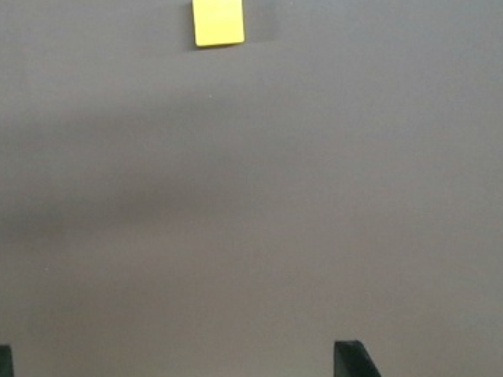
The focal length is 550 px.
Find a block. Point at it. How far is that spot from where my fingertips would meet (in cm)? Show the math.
Where the fingertips would meet: pixel (174, 350), depth ≈ 16.4 cm
Block: pixel (221, 10), depth ≈ 56.6 cm
Forward = object depth − fingertip depth = 56.6 − 16.4 = 40.2 cm
Right of the fingertips ≈ 2.2 cm
Down from the fingertips ≈ -20.8 cm
Total distance = √(forward² + right² + down²) = √(40.2² + 2.2² + (-20.8)²) = 45.3 cm
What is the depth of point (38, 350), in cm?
71.3
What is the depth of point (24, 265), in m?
0.684
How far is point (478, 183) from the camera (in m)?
0.638
